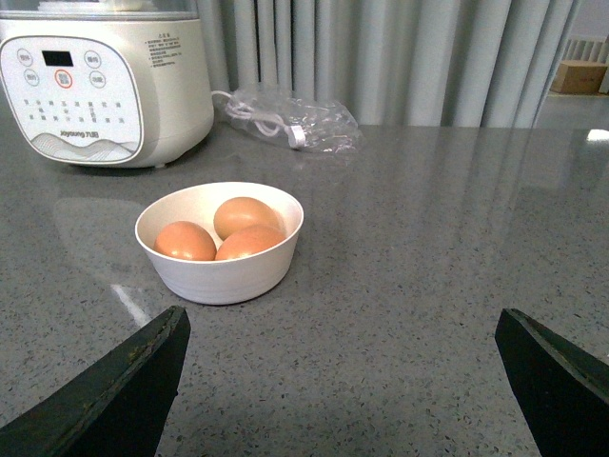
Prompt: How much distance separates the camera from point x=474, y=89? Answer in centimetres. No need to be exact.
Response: about 65 centimetres

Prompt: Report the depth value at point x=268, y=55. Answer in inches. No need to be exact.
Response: about 25 inches

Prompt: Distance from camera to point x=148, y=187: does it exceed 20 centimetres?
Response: yes

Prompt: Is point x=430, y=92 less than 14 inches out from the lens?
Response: no

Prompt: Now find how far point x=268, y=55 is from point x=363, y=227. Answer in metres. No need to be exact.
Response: about 0.41 metres

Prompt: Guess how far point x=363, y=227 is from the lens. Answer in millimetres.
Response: about 360 millimetres

